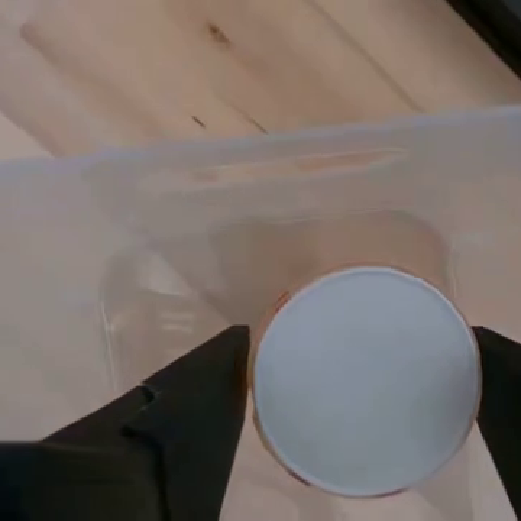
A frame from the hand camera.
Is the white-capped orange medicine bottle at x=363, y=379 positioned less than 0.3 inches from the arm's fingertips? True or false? false
